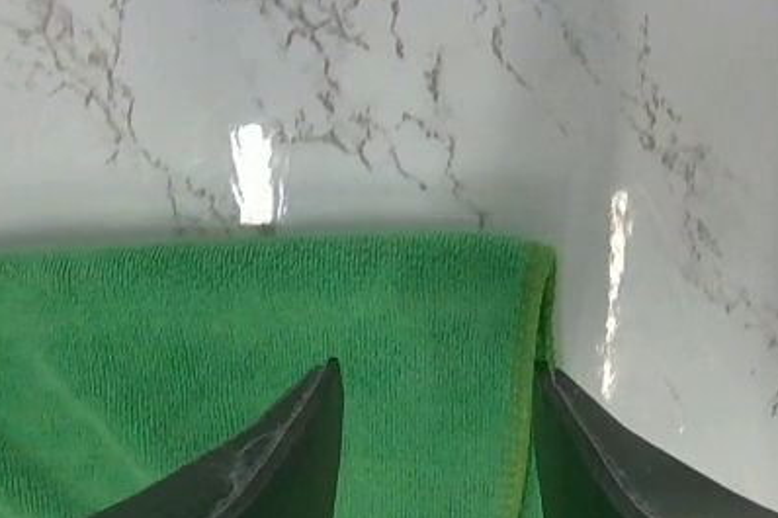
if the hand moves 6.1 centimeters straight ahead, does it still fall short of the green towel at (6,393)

no

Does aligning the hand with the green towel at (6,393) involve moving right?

no

